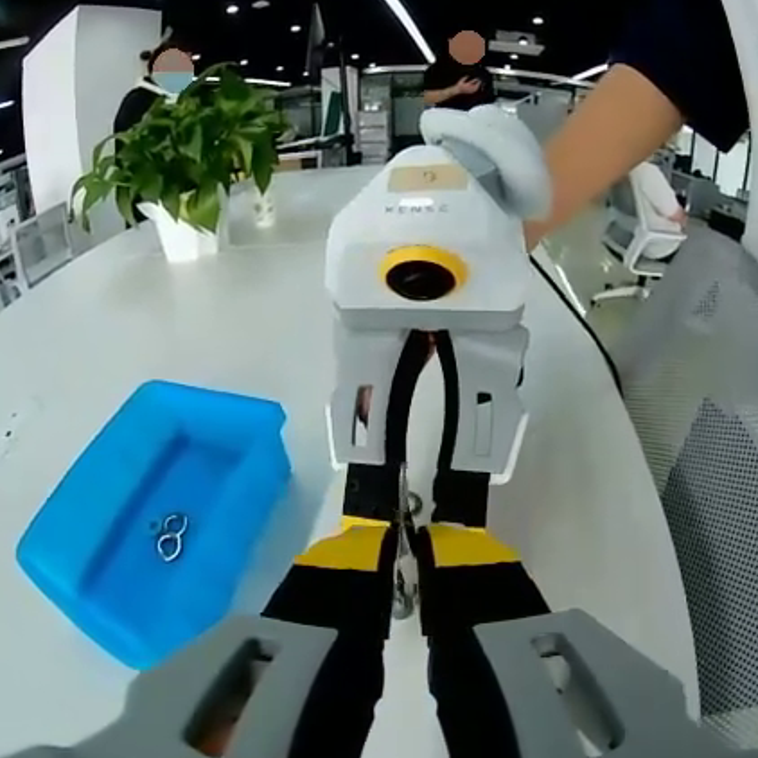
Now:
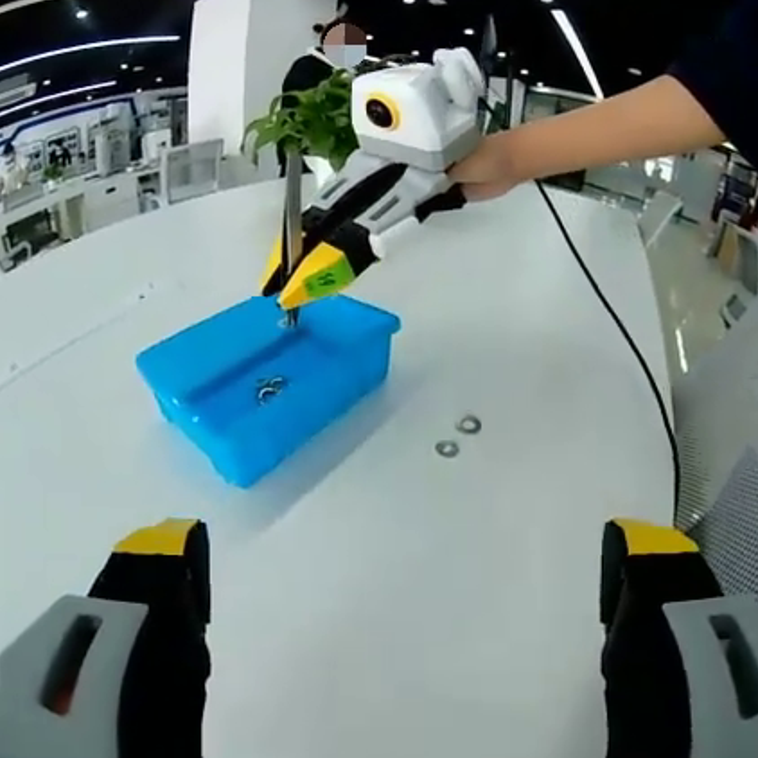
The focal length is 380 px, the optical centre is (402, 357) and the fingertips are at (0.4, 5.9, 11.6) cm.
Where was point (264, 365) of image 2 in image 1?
[152, 499]
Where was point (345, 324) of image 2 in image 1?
[222, 422]
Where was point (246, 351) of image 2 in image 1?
[126, 487]
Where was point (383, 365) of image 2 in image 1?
[283, 463]
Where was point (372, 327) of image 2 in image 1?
[255, 423]
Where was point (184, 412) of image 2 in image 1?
[82, 605]
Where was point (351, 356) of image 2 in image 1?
[244, 464]
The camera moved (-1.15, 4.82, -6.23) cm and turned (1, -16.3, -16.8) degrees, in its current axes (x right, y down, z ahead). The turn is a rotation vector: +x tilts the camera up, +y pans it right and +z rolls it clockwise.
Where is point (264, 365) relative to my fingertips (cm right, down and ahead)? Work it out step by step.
In image 1: (152, 499)
Lens distortion: too large to triangulate
Estimated depth ≈ 30.8 cm
Right of the camera ≈ -11.7 cm
Down from the camera ≈ 0.7 cm
From the fingertips = (right, down, depth) − fingertips = (-11.7, 0.7, 30.8) − (0.4, 5.9, 11.6) = (-12.1, -5.2, 19.2) cm
Is that point where the fingertips would close? no
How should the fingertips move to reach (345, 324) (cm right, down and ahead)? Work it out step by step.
In image 1: (222, 422)
Lens distortion: noticeable, but triangulation still works here
Corrected for the turn = (222, 422) rotated by (-1, 16.3, 16.8) degrees = (329, 387)
Disparity in y = 387 − 324 = 63 px
Pixels from centre = 387 − 357 = 30 px
Depth = (focal length × move down − pixels from centre × move ahead) / disparity = (380 × 4.82 − 30 × (-6.23)) / 63 = (1831.6 − (-186.9)) / 63 = 2018.5 / 63 = 32.0 cm
Right of the camera = (x − centre x) × depth / focal length = (345 − 402) × 32.0 / 380 = -4.8 cm
Down from the camera = (y − centre y) × depth / focal length = (324 − 357) × 32.0 / 380 = -2.8 cm
From the fingertips = (right, down, depth) − fingertips = (-4.8, -2.8, 32.0) − (0.4, 5.9, 11.6) = (-5.2, -8.7, 20.4) cm
Is that point where the fingertips would close? no
